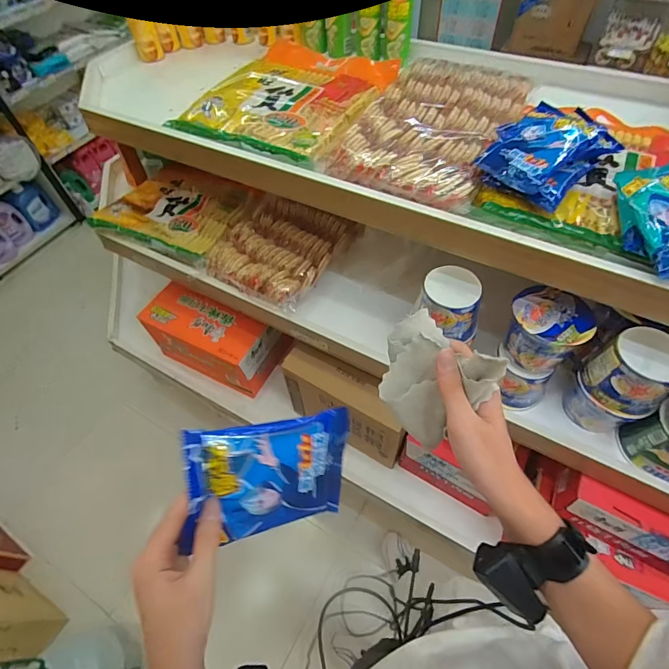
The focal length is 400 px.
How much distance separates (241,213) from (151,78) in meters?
0.453

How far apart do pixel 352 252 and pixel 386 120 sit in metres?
0.338

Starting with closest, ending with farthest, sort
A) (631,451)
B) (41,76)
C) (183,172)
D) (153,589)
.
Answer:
(153,589) < (631,451) < (183,172) < (41,76)

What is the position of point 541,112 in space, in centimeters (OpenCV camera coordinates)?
(36.6, -39.3, 69.9)

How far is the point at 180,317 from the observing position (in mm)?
1209

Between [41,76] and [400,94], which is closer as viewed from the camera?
[400,94]

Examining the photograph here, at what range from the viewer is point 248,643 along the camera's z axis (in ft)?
6.793

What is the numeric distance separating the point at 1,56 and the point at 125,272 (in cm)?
150.2

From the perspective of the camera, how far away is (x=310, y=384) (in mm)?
1027

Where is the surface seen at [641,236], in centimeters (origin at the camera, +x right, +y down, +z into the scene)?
(44.0, -14.1, 56.8)

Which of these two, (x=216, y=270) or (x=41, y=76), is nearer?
(x=216, y=270)

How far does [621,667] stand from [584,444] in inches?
20.38

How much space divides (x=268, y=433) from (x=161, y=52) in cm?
128.7

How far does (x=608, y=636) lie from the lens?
0.326 meters

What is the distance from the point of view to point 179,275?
3.379 ft

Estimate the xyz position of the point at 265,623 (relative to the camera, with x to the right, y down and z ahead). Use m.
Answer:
(-0.368, 1.547, 2.119)

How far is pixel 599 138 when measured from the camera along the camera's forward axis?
25.51 inches

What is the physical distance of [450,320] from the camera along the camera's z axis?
28.62 inches

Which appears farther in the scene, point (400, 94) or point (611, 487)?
point (400, 94)

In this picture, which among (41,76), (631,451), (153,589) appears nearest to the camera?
(153,589)

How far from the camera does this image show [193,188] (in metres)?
1.196

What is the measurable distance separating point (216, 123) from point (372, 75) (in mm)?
405

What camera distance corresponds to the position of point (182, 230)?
1092 millimetres
